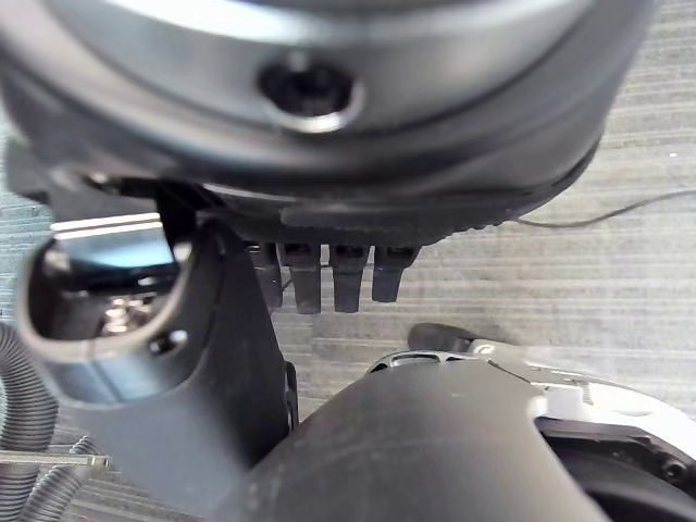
Need depth of pixel (525, 283) from the camera.
[a] 12 inches [b] 23 inches [c] 7 inches
b

Which has the larger depth value, pixel (564, 284) or pixel (225, 280)?
[a] pixel (564, 284) [b] pixel (225, 280)
a

Tell me which of pixel (301, 285) and pixel (392, 240) sits nearer to the lens.
[a] pixel (301, 285) [b] pixel (392, 240)
b

Depth reading at pixel (407, 383)?
[a] 4 inches [b] 8 inches [c] 6 inches
a

Tell me the distance from the viewpoint to pixel (228, 232).
[a] 7 inches [b] 2 inches [c] 3 inches [d] 5 inches
c

